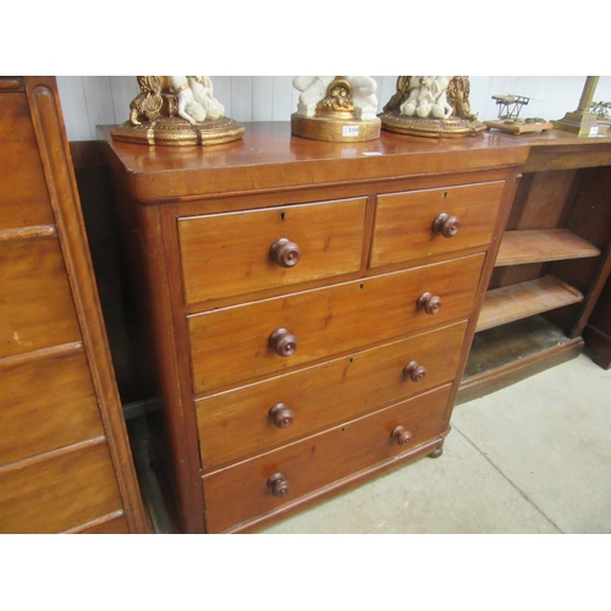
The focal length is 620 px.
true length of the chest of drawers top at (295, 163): 3.1 feet
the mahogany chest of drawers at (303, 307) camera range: 5.1 feet
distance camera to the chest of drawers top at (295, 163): 4.5 feet
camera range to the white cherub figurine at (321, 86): 5.5 feet
